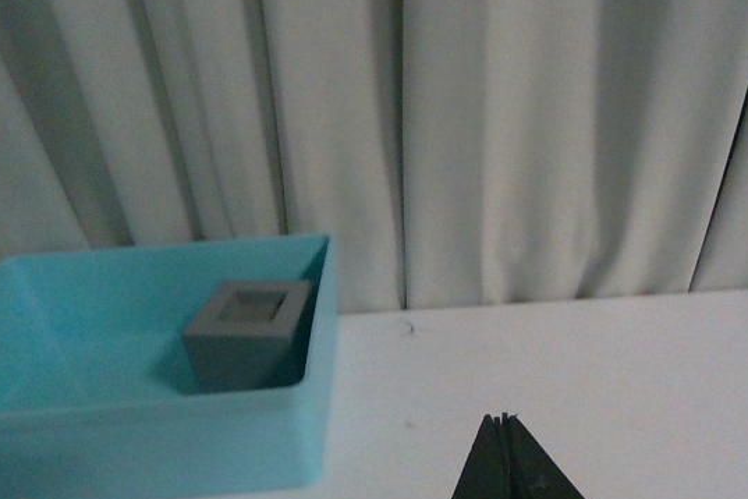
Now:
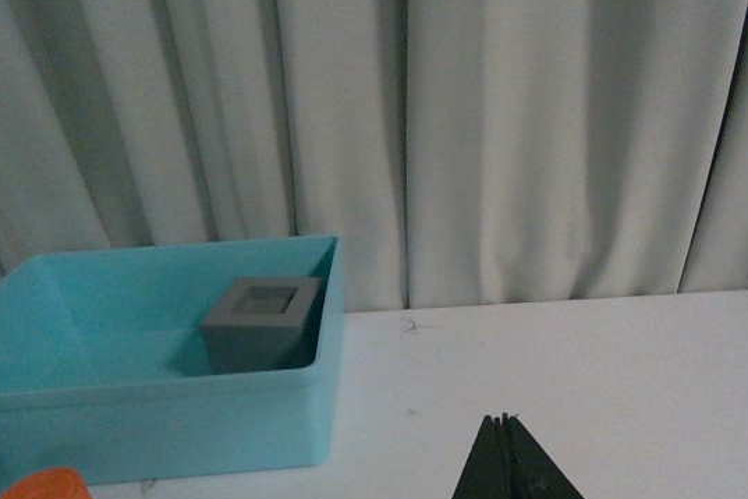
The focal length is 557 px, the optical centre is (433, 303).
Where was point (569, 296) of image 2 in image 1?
[575, 295]
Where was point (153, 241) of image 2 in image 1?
[133, 239]
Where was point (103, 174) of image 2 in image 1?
[78, 170]
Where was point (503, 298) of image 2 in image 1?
[506, 298]
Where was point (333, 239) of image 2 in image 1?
[325, 238]
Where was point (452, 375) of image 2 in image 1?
[452, 383]
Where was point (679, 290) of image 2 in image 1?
[690, 289]
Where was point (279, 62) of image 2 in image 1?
[264, 48]
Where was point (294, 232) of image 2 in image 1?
[284, 230]
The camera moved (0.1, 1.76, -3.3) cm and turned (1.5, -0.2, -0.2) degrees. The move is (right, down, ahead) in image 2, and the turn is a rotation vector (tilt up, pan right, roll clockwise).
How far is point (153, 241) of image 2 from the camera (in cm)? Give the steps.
Same point in image 1: (133, 239)
Lens distortion: small
Corrected for the turn = (133, 239) rotated by (-1.5, 0.2, 0.2) degrees = (137, 253)
Shift in x = 137 - 153 = -16 px
Pixels from centre = 137 - 433 = -296 px
Depth = (focal length × move right - pixels from centre × move ahead) / shift = (557 × 0.1 - (-296) × (-3.3)) / (-16) = (55.7 - 976.8) / (-16) = -921.1 / (-16) = 57.6 cm
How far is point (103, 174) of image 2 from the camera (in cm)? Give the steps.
Same point in image 1: (78, 170)
Lens distortion: small
Corrected for the turn = (78, 170) rotated by (-1.5, 0.2, 0.2) degrees = (83, 184)
Shift in x = 83 - 103 = -20 px
Pixels from centre = 83 - 433 = -350 px
Depth = (focal length × move right - pixels from centre × move ahead) / shift = (557 × 0.1 - (-350) × (-3.3)) / (-20) = (55.7 - 1155) / (-20) = -1099.3 / (-20) = 55.0 cm
